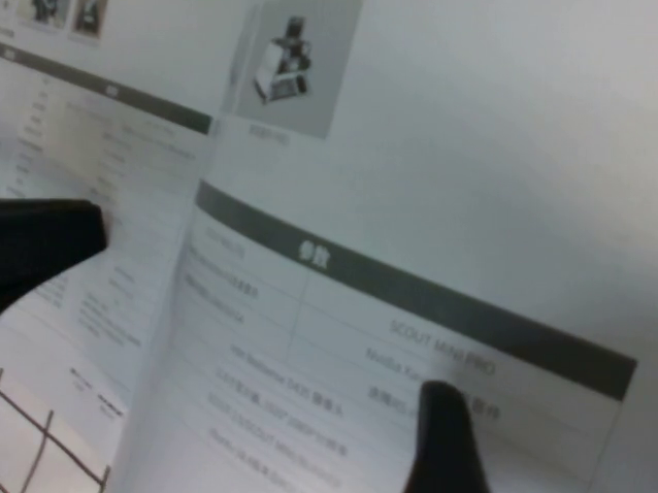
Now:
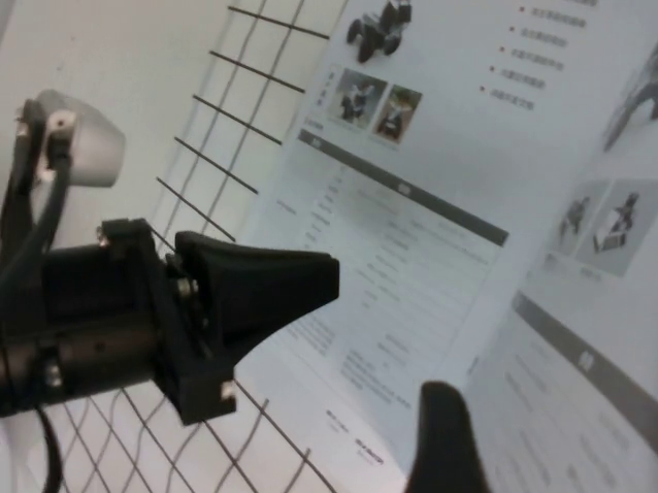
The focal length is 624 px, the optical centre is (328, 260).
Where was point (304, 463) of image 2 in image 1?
[51, 435]
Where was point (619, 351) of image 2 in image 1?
[318, 224]
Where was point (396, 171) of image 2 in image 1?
[100, 71]
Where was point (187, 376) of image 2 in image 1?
moved
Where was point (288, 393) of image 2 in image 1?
[24, 358]
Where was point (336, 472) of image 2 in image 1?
[83, 437]
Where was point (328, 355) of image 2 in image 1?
[59, 304]
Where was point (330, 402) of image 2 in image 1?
[68, 359]
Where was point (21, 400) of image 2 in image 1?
moved
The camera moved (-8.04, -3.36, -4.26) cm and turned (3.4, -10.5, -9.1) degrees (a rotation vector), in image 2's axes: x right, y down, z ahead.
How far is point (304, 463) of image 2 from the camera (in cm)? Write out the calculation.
In image 1: (51, 435)
Lens distortion: small
Without the rotation = (51, 435) rotated by (-3.4, 10.5, 9.1) degrees = (150, 427)
Disparity in x = 150 − 304 = -154 px
Pixels from centre = 150 − 328 = -178 px
Depth = (focal length × move right − pixels from centre × move ahead) / disparity = (624 × (-8.04) − (-178) × (-4.26)) / (-154) = (-5016.96 − 758.28) / (-154) = -5775.24 / (-154) = 37.5 cm
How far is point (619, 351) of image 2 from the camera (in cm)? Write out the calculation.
In image 1: (318, 224)
Lens distortion: small
Without the rotation = (318, 224) rotated by (-3.4, 10.5, 9.1) degrees = (436, 269)
Disparity in x = 436 − 619 = -183 px
Pixels from centre = 436 − 328 = 108 px
Depth = (focal length × move right − pixels from centre × move ahead) / disparity = (624 × (-8.04) − 108 × (-4.26)) / (-183) = (-5016.96 − (-460.08)) / (-183) = -4556.88 / (-183) = 24.9 cm
